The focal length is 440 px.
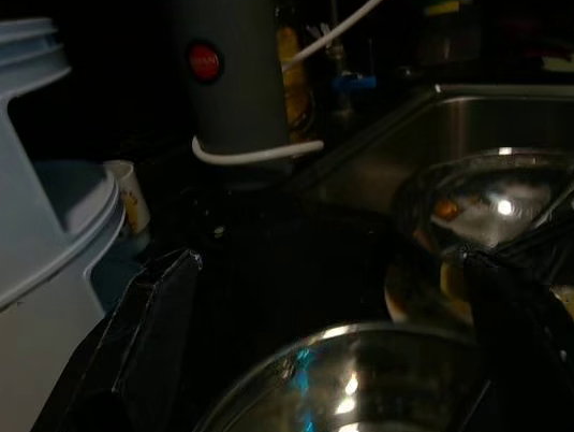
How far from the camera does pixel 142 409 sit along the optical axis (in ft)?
0.24

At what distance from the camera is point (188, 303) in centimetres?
10.1

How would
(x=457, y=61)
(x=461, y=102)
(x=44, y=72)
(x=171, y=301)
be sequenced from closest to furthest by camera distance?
1. (x=171, y=301)
2. (x=44, y=72)
3. (x=461, y=102)
4. (x=457, y=61)

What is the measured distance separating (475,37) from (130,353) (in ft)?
3.15

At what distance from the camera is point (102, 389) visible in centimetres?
6.6

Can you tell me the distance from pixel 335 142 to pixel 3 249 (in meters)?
0.45

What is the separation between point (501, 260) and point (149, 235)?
1.249 ft

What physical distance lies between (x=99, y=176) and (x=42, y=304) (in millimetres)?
103

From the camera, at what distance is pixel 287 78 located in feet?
1.90

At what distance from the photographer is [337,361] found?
22.6cm

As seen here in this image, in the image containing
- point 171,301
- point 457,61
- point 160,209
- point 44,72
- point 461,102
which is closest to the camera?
point 171,301

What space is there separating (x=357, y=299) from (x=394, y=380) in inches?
3.97

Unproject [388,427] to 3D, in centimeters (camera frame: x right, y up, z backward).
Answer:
(5.2, -10.8, -22.4)

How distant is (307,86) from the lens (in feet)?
1.99

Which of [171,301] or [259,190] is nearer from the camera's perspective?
[171,301]

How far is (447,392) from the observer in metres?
0.22

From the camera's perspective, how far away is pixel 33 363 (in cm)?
21.2

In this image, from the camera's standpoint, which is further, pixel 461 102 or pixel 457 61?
pixel 457 61

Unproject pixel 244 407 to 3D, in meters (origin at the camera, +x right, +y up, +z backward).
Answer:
(-0.020, -0.091, -0.210)

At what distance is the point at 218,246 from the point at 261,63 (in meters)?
0.20

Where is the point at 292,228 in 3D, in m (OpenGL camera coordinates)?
(0.006, -0.011, -0.422)

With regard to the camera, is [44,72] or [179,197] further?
[179,197]

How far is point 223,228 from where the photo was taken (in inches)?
17.24
